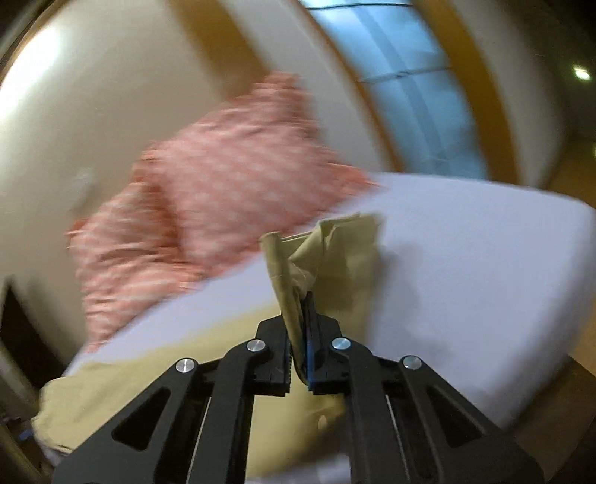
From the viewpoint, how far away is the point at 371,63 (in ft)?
2.777

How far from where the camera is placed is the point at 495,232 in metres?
0.158

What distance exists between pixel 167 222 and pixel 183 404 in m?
0.664

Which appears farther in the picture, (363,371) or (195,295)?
(195,295)

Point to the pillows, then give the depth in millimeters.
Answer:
(209, 186), 445 millimeters

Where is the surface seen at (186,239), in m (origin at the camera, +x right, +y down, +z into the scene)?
(-0.253, -0.007, 0.485)

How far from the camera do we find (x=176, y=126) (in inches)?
21.74

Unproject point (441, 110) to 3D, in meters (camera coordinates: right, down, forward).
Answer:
(0.847, -0.772, 0.985)

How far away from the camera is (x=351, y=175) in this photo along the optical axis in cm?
50.2

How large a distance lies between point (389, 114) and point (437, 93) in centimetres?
43.9

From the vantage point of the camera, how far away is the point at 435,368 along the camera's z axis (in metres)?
0.099

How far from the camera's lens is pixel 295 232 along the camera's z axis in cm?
45.4

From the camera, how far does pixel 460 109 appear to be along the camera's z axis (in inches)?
39.54

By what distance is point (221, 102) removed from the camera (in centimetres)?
56.0

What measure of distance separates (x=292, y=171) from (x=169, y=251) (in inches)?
16.89

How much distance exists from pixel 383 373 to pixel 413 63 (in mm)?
1479

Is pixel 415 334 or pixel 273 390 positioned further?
pixel 415 334

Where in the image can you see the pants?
[320, 253]

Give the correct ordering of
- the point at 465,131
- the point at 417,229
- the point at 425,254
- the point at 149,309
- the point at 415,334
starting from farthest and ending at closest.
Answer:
the point at 465,131 → the point at 149,309 → the point at 417,229 → the point at 425,254 → the point at 415,334
